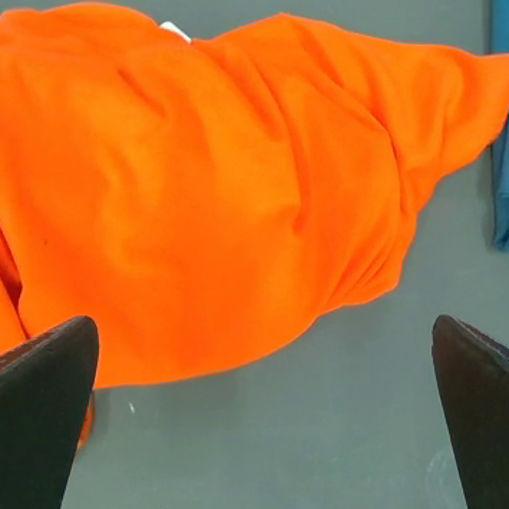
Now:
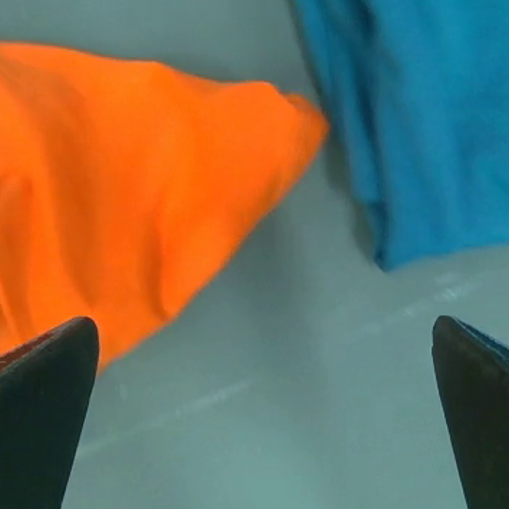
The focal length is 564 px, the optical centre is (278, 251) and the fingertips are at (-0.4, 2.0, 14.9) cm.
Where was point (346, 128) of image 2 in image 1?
[507, 152]
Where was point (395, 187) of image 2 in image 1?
out of view
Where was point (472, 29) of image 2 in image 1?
out of view
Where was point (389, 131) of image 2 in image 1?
out of view
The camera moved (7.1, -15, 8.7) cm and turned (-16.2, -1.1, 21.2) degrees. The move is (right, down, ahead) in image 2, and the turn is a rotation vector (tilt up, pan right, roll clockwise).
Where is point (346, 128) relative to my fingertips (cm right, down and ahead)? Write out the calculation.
In image 1: (507, 152)
Lens distortion: small
With the camera's turn undone = (507, 152) rotated by (16.2, 1.1, -21.2) degrees = (458, -117)
Parallax in y = -117 - 128 = -245 px
Pixels from centre = -117 - 251 = -368 px
Depth = (focal length · move down - pixels from centre · move ahead) / parallax = (564 · (-15) - (-368) · 8.7) / (-245) = (-8460 - (-3201.6)) / (-245) = -5258.4 / (-245) = 21.5 cm
Right of the camera = (x - centre x) · depth / focal length = (346 - 278) · 21.5 / 564 = 2.6 cm
Down from the camera = (y - centre y) · depth / focal length = (128 - 251) · 21.5 / 564 = -4.7 cm
From the fingertips = (right, down, depth) - fingertips = (2.6, -4.7, 21.5) - (-0.4, 2.0, 14.9) = (3.0, -6.7, 6.6) cm
If I closed now, would that point be between the fingertips? no
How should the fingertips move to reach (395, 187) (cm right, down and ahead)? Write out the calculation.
In image 1: out of view, so can't triangulate
Depth ≈ 20.4 cm
Right of the camera = (x - centre x) · depth / focal length = (395 - 278) · 20.4 / 564 = 4.2 cm
Down from the camera = (y - centre y) · depth / focal length = (187 - 251) · 20.4 / 564 = -2.3 cm
From the fingertips = (right, down, depth) - fingertips = (4.2, -2.3, 20.4) - (-0.4, 2.0, 14.9) = (4.6, -4.3, 5.5) cm
If I closed now, would that point be between the fingertips? no
